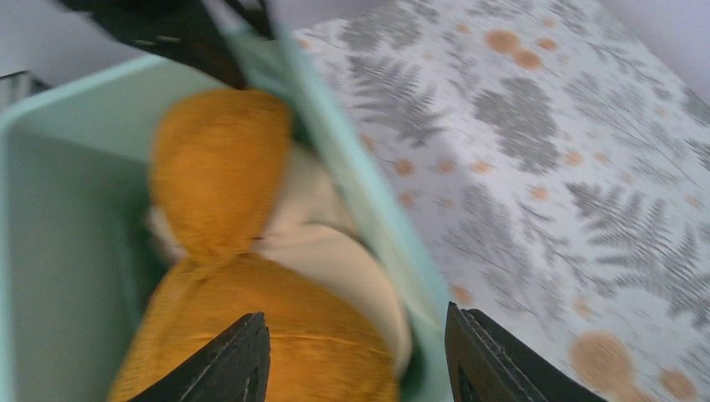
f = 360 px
The surface at (140, 184) — depth?
32.2 centimeters.
Along the viewing direction, how far away is the bra at (227, 168)?
23.8 centimeters.
What is the depth value of the surface at (650, 351)?
28.8 centimeters.
Tell me the distance between the camera and the surface at (531, 278).
31.8 centimeters.
So which is further, the surface at (33, 172) or the surface at (476, 252)?
The surface at (476, 252).
Along the viewing direction, how far away is the surface at (72, 307)?
24.1 centimeters.
